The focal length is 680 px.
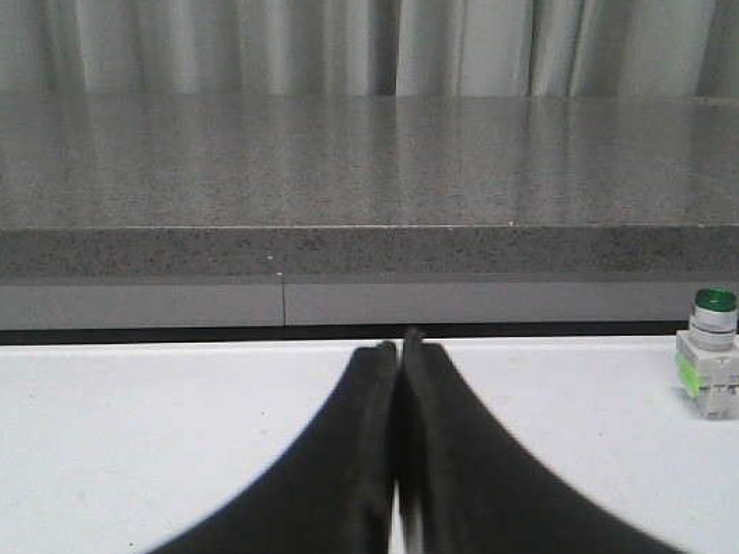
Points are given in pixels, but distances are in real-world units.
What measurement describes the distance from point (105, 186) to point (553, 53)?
2.435 feet

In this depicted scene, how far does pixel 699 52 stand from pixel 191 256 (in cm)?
94.6

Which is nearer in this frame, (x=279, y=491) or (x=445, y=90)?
(x=279, y=491)

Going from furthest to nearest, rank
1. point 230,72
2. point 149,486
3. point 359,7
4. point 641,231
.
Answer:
point 230,72 > point 359,7 > point 641,231 > point 149,486

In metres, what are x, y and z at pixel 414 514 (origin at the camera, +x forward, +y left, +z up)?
(0.090, -0.006, -0.030)

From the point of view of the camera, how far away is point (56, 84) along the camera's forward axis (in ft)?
3.716

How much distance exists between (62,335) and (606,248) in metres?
0.425

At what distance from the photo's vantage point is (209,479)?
405mm

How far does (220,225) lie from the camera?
51.3 cm

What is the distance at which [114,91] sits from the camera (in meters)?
1.112

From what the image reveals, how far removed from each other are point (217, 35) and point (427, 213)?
0.705 metres

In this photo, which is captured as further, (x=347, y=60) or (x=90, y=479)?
(x=347, y=60)

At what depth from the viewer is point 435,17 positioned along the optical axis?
41.80 inches

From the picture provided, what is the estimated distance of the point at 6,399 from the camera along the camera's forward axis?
1.580ft

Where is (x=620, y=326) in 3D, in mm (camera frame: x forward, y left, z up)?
(557, -205, -40)

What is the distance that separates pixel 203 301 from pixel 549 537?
1.649 ft

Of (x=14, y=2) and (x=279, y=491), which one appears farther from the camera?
(x=14, y=2)

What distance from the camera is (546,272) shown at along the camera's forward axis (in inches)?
20.91

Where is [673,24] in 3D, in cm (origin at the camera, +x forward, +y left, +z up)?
(108.6, -49.7, 41.2)

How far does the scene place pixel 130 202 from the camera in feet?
1.870

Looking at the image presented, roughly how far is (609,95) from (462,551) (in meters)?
1.200

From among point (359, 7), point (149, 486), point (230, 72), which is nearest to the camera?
point (149, 486)

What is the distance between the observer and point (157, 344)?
548 millimetres
